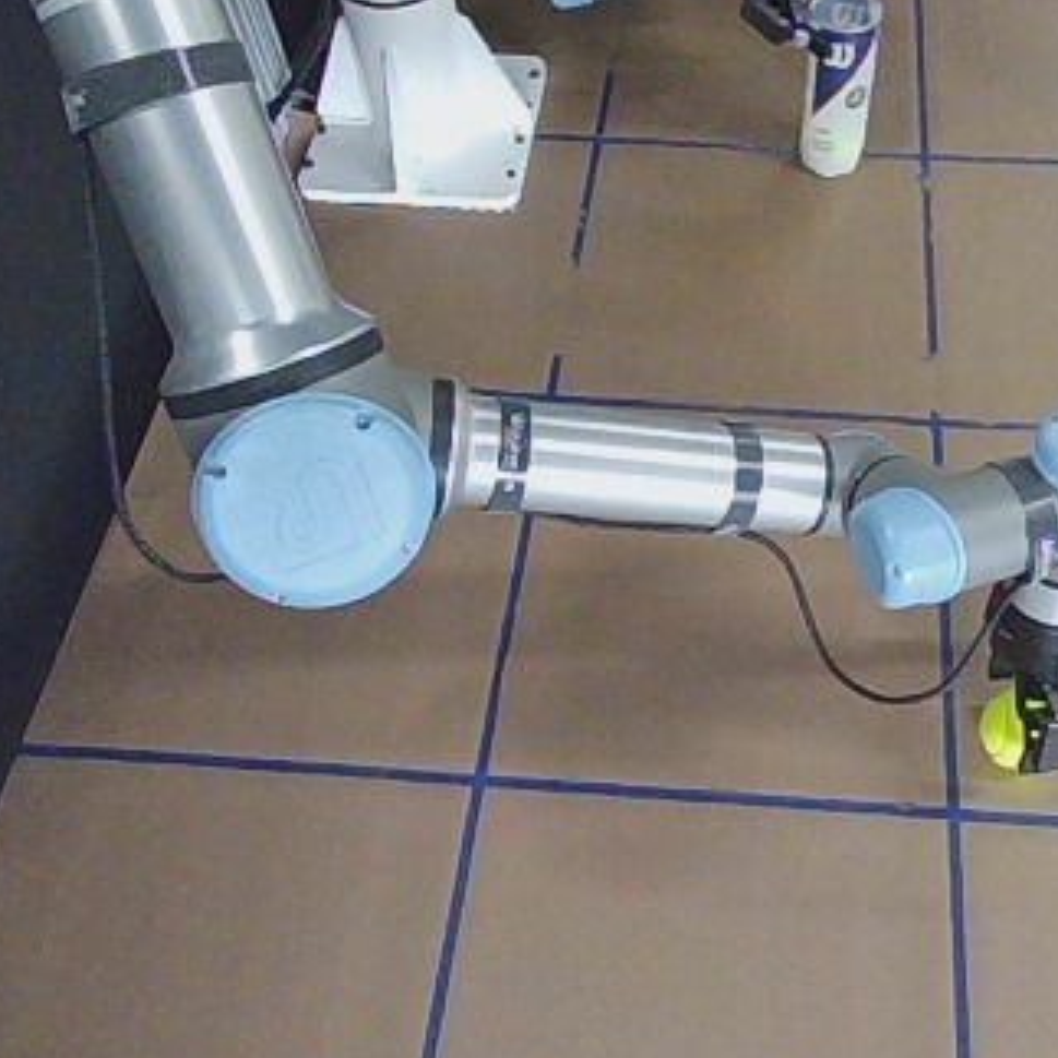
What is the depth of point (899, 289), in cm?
134.6
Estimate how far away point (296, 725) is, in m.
1.051
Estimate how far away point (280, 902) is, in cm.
96.6
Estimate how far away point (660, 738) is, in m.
1.048
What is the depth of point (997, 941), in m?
0.950
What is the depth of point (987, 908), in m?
0.963
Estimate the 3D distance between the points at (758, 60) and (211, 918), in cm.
115.9
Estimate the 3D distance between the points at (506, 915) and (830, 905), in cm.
25.8
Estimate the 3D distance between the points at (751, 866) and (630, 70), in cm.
101.6
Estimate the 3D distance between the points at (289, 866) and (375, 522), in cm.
49.9
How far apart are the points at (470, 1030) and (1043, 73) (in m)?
1.282
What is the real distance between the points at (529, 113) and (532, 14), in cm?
24.0
